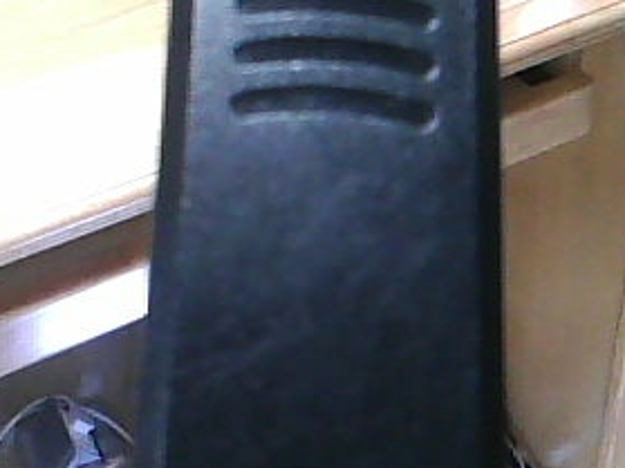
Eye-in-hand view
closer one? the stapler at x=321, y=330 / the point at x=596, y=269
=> The stapler at x=321, y=330.
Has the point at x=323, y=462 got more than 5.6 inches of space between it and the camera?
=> Nope.
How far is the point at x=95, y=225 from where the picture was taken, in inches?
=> 24.8 inches.
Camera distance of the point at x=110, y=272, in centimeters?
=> 66.1 centimeters.
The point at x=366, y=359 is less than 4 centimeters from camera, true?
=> Nope.
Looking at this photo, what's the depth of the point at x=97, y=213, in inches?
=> 24.5 inches.
